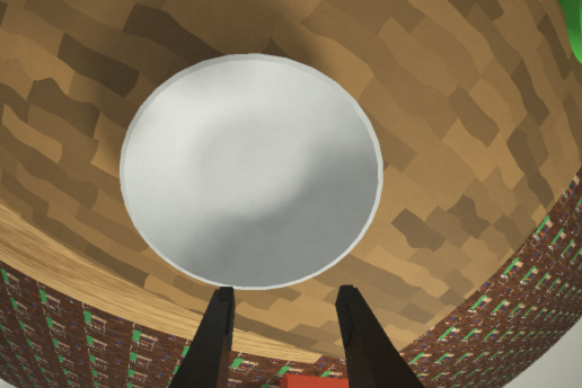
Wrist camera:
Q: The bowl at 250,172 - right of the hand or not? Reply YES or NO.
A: NO
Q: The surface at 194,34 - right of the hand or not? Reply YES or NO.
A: NO
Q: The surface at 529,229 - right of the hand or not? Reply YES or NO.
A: YES
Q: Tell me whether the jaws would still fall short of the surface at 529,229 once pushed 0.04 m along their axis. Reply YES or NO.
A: YES
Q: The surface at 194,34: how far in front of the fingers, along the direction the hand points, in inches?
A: around 3.4 in
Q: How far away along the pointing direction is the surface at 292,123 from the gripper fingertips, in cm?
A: around 8.1 cm
